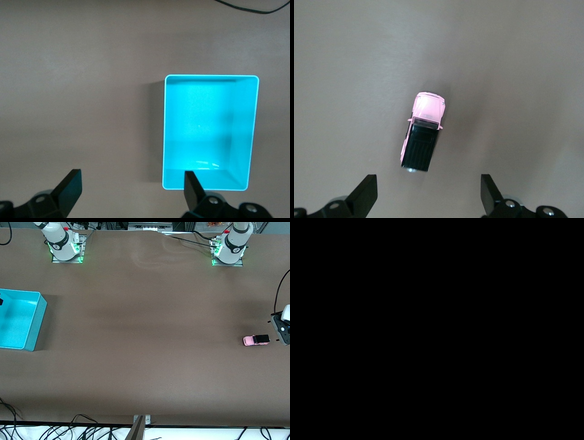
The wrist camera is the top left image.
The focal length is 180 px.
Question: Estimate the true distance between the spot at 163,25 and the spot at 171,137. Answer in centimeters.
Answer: 34.4 centimeters.

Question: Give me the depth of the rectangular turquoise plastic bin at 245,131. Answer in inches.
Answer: 19.4 inches.

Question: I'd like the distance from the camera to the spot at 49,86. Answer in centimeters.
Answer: 55.9 centimeters.

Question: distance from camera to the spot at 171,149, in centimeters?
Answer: 57.7 centimeters.

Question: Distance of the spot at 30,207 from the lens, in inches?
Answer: 3.9 inches.

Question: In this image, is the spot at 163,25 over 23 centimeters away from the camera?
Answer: Yes.

